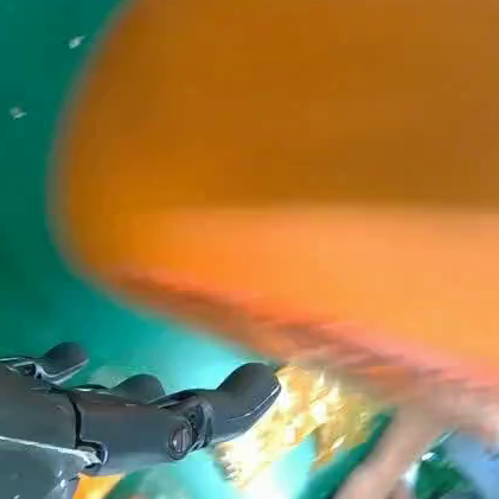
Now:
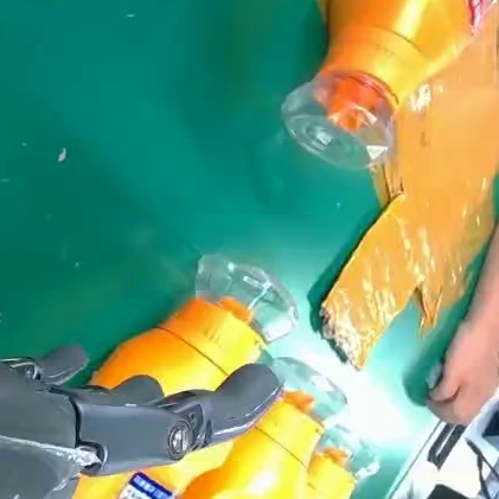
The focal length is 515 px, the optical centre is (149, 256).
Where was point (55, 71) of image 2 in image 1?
out of view
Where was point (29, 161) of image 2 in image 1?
out of view
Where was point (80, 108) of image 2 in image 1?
[14, 216]
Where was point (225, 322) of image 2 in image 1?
hidden
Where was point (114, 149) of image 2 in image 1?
[39, 256]
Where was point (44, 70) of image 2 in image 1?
out of view
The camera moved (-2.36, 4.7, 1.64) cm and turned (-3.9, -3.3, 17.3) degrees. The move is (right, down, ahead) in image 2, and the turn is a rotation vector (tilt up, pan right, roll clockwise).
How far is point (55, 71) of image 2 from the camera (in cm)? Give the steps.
Match in image 1: out of view, so can't triangulate
Estimated depth ~ 20.9 cm
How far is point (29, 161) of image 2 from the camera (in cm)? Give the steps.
Match in image 1: out of view, so can't triangulate
Estimated depth ~ 21.5 cm
